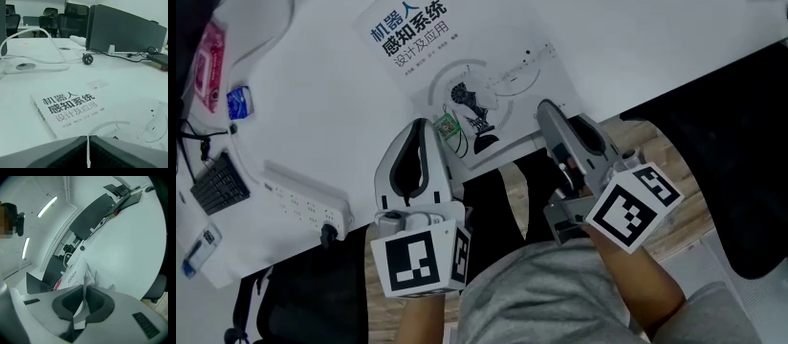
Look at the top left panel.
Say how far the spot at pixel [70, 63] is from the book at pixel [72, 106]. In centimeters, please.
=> 27.4
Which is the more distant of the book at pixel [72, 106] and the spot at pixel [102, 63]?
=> spot at pixel [102, 63]
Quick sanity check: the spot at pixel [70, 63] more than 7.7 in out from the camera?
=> Yep.
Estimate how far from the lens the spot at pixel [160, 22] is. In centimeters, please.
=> 197.3
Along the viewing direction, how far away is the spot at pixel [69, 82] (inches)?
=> 12.4
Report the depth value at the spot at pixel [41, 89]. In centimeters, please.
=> 26.7
